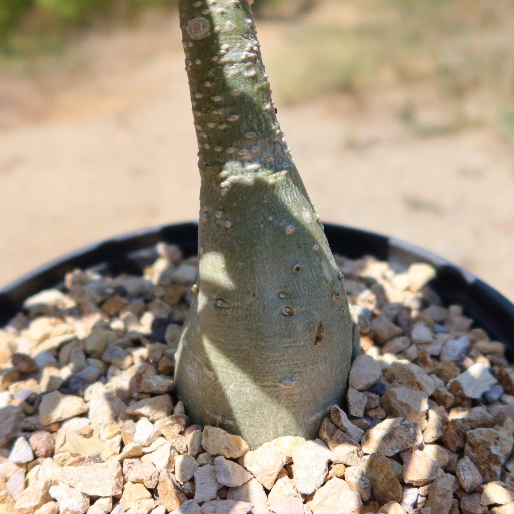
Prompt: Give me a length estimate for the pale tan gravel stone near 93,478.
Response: I'd guess 17 mm.

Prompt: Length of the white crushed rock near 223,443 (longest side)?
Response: My estimate is 13 mm.

